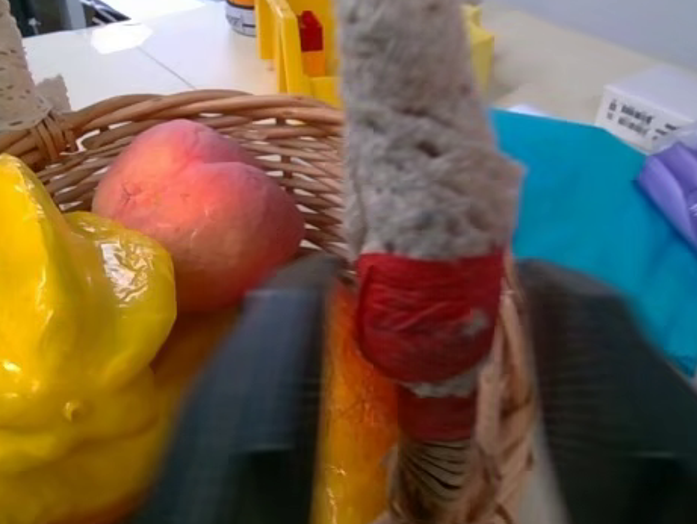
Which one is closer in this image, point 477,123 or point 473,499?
point 477,123

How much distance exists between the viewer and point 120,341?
13.8 centimetres

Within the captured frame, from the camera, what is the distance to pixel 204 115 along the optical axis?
8.67 inches

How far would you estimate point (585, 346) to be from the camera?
0.073 m

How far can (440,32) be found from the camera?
61mm

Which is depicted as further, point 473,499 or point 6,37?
point 6,37

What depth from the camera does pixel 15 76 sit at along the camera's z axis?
0.623 ft

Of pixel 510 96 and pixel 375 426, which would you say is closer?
pixel 375 426

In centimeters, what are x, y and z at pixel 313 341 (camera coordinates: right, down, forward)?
(-0.4, 0.9, 7.1)

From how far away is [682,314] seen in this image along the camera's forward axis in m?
0.277

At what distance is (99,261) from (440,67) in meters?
0.112

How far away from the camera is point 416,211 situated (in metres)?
0.066

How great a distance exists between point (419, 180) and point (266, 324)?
0.025m

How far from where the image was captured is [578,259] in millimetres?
301

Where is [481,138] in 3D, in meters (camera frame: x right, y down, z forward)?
(0.015, -0.014, 0.065)

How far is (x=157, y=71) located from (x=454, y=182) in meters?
0.547

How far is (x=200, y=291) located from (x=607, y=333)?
0.437 ft

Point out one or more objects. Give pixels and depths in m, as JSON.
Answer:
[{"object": "white-wrapped handle", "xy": [419, 162], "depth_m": 0.065}]
